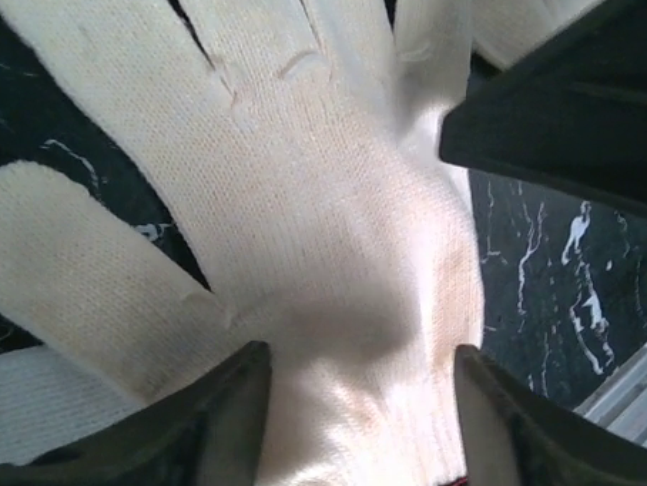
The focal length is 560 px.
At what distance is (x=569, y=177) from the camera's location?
0.127 metres

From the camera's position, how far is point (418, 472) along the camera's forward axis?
0.573 ft

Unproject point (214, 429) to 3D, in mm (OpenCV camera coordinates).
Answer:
(-19, 33, 97)

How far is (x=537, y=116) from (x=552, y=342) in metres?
0.124

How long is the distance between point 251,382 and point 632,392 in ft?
0.715

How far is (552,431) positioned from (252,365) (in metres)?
0.069

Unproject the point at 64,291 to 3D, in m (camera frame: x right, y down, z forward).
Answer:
(-0.054, 0.010, 0.121)

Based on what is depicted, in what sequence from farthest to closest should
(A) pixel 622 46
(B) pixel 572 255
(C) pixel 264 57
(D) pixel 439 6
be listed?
(B) pixel 572 255 > (D) pixel 439 6 > (C) pixel 264 57 > (A) pixel 622 46

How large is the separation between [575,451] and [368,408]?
0.088 meters

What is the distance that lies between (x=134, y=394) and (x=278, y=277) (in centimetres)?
4.5

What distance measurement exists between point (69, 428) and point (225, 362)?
0.037 m

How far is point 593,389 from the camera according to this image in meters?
0.241

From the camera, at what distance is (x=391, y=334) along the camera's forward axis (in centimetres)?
15.8

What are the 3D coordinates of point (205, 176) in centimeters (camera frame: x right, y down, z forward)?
(-2.8, -1.6, 13.8)

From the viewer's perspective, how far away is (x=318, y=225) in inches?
5.91

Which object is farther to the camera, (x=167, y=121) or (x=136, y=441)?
(x=167, y=121)

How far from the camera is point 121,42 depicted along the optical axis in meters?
0.128

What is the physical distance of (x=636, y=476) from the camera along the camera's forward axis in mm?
58

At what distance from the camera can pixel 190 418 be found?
9.2cm

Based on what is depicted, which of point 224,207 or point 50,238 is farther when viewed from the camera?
point 224,207

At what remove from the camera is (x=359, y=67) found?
154 mm

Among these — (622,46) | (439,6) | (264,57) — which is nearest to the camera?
(622,46)
